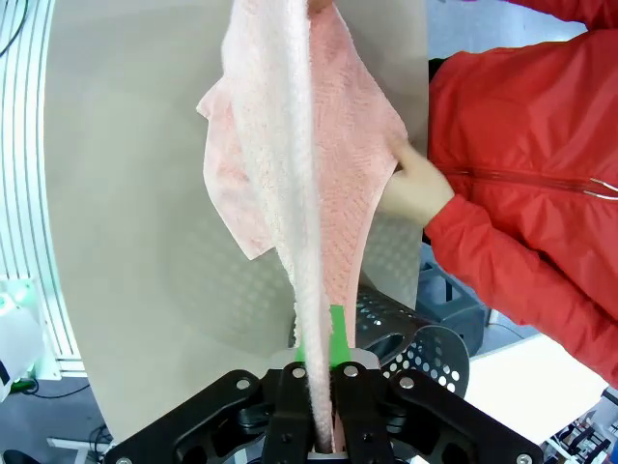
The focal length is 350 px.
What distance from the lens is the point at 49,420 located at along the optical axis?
53.67 inches

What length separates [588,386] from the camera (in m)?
0.993

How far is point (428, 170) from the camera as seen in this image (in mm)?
420

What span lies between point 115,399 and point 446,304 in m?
1.233

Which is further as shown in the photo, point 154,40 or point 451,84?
point 451,84

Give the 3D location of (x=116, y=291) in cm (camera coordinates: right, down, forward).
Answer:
(-29.3, 7.9, 47.0)

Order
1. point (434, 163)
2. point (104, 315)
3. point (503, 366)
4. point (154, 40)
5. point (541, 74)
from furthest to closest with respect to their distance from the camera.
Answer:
point (503, 366)
point (434, 163)
point (104, 315)
point (154, 40)
point (541, 74)

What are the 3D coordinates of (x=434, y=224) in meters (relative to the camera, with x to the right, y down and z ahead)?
(0.155, -0.018, 0.420)

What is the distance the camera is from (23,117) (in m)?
0.474

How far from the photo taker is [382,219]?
55.9cm

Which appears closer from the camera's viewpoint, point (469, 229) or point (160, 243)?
point (469, 229)

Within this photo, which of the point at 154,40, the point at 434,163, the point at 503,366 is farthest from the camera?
the point at 503,366

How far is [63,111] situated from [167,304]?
1.085ft

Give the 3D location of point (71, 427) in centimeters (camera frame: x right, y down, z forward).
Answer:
(-131.9, 104.5, 141.0)

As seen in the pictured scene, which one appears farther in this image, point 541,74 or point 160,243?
point 160,243

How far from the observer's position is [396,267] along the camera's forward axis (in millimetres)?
588

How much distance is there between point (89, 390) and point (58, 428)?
0.440 m

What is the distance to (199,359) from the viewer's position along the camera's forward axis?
0.533 metres

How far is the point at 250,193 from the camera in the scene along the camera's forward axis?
19.34 inches

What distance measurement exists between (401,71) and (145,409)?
0.725 metres

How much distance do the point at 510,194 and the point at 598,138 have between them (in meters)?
0.142

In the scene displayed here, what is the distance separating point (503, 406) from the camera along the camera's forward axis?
31.85 inches

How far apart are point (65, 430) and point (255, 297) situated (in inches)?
72.56
